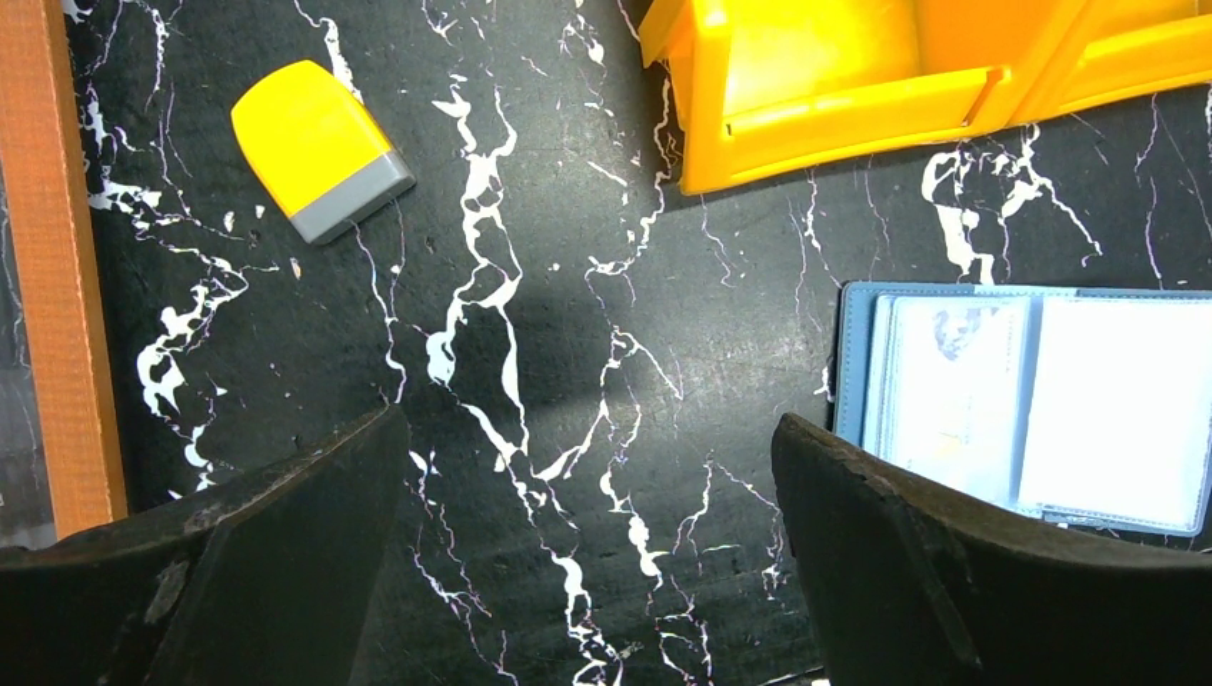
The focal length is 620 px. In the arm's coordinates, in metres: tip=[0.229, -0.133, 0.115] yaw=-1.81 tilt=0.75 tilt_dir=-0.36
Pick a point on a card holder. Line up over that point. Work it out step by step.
Card holder: pixel (1088, 478)
Going straight down, the gripper lands at: (560, 359)
Error right in the picture: about 0.224 m
Error up in the picture: about -0.052 m
Picture right, in the arm's axes = (cos(yaw), sin(yaw)) = (cos(-1.81), sin(-1.81)) = (-0.237, -0.972)
Picture up, in the arm's axes = (-sin(yaw), cos(yaw)) = (0.972, -0.237)
Move = error right * picture right + error up * picture up = 0.224 * (-0.237, -0.972) + (-0.052) * (0.972, -0.237) = (-0.104, -0.205) m
Goal = tip + move = (0.229, -0.133) + (-0.104, -0.205) = (0.125, -0.338) m
Distance to move = sqrt((-0.104)^2 + (-0.205)^2) = 0.230 m
Lined up already (within 0.02 m)? 0.230 >= 0.02, so no
